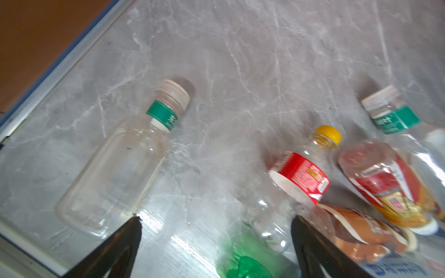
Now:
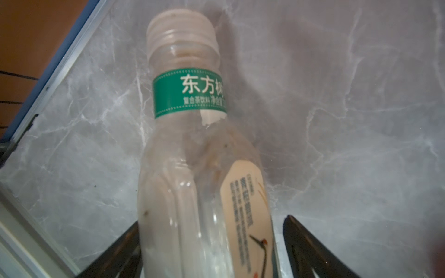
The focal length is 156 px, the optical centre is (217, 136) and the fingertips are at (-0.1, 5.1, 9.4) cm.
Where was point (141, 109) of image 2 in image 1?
[102, 116]
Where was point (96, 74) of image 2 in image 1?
[69, 99]
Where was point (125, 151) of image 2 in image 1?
[91, 144]
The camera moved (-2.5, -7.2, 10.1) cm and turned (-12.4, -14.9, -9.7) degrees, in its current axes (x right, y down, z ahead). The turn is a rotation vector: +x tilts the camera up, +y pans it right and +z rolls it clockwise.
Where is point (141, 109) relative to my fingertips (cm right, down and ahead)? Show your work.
Same point in image 1: (102, 116)
Lens distortion: small
Without the rotation = (102, 116) rotated by (12.4, 14.9, 9.7) degrees = (158, 71)
Shift in y = 71 - 109 = -38 px
Pixels from centre = 71 - 136 = -65 px
Depth = (focal length * move down - pixels from centre * move ahead) / shift = (156 * (-7.2) - (-65) * 10.1) / (-38) = (-1123.2 - (-656.5)) / (-38) = -466.7 / (-38) = 12.3 cm
Right of the camera: about -5.9 cm
Down from the camera: about -1.9 cm
Offset = (right, down, depth) - fingertips = (-5.9, -1.9, 12.3) - (-0.1, 5.1, 9.4) = (-5.8, -7.0, 2.9) cm
Between the fingers? no
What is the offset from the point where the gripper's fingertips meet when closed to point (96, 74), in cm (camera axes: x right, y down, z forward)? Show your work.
Same point in image 1: (69, 99)
Lens distortion: small
Without the rotation = (69, 99) rotated by (12.4, 14.9, 9.7) degrees = (133, 52)
Shift in x = 133 - 96 = 37 px
Pixels from centre = 133 - 217 = -84 px
Depth = (focal length * move right - pixels from centre * move ahead) / shift = (156 * (-2.5) - (-84) * 10.1) / 37 = (-390 - (-848.4)) / 37 = 458.4 / 37 = 12.4 cm
Right of the camera: about -9.6 cm
Down from the camera: about -4.6 cm
Offset = (right, down, depth) - fingertips = (-9.6, -4.6, 12.4) - (-0.1, 5.1, 9.4) = (-9.5, -9.7, 3.0) cm
Between the fingers? no
